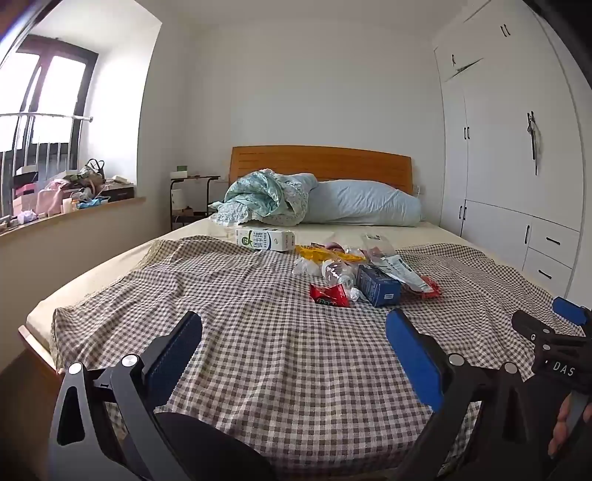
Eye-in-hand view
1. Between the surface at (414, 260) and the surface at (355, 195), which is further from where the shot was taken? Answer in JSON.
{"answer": "surface at (355, 195)"}
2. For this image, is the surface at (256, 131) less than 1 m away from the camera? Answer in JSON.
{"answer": false}
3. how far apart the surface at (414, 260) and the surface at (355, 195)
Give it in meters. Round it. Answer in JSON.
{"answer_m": 0.7}
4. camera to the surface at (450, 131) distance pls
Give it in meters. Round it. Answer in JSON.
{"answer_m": 1.7}
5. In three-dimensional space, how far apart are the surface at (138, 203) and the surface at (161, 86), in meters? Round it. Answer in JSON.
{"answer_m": 1.1}
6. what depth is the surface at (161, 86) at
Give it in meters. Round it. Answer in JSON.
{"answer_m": 1.4}
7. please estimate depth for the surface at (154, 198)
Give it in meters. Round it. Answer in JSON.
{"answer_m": 1.7}
